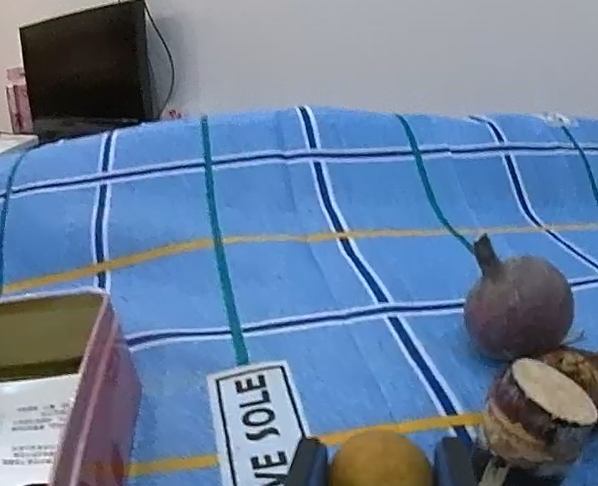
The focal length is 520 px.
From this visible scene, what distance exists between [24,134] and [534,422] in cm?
249.1

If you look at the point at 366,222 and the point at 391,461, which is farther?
the point at 366,222

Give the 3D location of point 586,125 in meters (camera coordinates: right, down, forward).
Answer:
(0.261, -0.119, 0.419)

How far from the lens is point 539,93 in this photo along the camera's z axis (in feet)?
3.88

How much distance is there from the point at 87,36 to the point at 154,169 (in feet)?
5.47

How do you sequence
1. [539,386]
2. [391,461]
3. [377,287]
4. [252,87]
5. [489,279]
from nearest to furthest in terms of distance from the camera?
[391,461] → [539,386] → [489,279] → [377,287] → [252,87]

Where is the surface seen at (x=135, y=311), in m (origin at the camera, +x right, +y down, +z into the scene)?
(-0.091, 0.035, 0.275)

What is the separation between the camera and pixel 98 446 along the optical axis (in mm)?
153

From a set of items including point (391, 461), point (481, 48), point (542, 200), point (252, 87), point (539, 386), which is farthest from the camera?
point (252, 87)

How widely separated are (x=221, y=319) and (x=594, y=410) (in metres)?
0.18

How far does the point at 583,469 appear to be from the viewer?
0.530 ft

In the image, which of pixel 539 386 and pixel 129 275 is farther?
pixel 129 275

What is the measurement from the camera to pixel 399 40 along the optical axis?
132.1 centimetres

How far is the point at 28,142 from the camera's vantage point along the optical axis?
1.96 m

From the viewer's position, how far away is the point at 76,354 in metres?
0.22

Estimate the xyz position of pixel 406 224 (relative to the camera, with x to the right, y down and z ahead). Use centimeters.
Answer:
(7.2, -1.3, 34.3)

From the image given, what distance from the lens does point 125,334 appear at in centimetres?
25.5

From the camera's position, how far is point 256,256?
0.31m

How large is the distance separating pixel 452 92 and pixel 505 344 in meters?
1.23

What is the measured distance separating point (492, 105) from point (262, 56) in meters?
0.72

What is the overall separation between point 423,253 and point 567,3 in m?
1.11

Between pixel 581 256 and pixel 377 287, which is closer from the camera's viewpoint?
pixel 377 287

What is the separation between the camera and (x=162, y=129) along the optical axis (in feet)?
1.27
